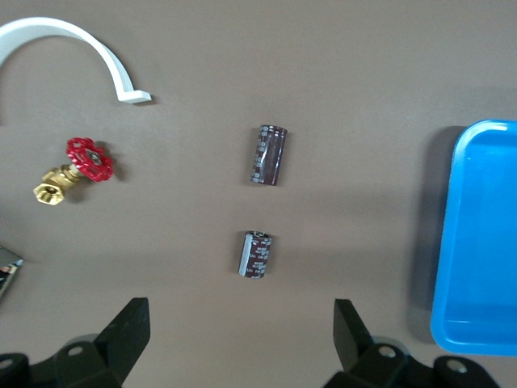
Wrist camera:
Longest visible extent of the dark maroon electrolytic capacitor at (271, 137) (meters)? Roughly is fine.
Best guess, 0.06 m.
